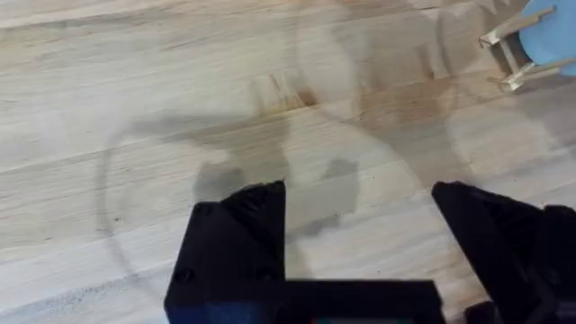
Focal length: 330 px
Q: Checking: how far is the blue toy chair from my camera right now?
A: 40.4 cm.
